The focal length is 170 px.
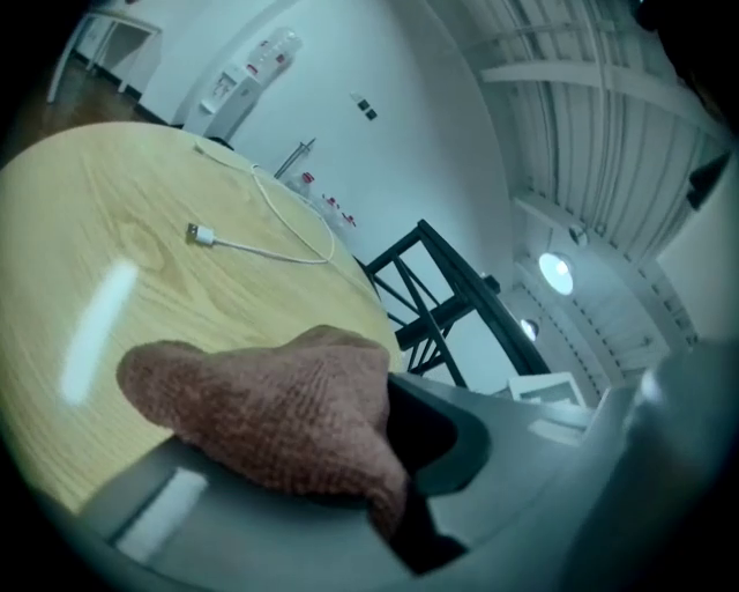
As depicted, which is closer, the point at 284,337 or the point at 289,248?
the point at 284,337

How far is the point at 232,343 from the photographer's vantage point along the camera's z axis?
4.04 inches

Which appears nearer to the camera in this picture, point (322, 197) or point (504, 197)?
point (322, 197)

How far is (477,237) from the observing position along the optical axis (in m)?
2.454

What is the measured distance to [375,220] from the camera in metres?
1.963

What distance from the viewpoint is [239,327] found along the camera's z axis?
114mm

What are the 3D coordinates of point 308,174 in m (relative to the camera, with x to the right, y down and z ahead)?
(-0.602, -1.091, 1.447)

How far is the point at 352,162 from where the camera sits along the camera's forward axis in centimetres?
148.9

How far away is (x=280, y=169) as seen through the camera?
53.63 inches

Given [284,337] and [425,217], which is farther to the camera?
[425,217]

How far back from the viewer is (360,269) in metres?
0.432

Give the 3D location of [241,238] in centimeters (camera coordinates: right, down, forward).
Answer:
(-14.4, -5.4, 16.4)

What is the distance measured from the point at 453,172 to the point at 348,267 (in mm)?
2110

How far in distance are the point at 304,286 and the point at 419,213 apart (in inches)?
83.72

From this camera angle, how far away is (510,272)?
11.027ft

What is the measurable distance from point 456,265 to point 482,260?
2.903 meters

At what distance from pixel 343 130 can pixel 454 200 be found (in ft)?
5.000

